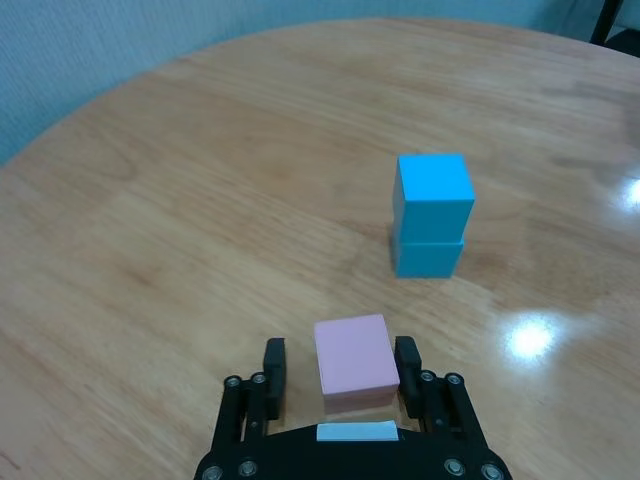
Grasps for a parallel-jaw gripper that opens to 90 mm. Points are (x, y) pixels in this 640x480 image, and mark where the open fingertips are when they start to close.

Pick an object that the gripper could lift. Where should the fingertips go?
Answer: [[370, 223], [475, 221]]

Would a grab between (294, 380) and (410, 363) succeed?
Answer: Yes

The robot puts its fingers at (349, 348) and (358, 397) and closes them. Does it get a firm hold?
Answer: No

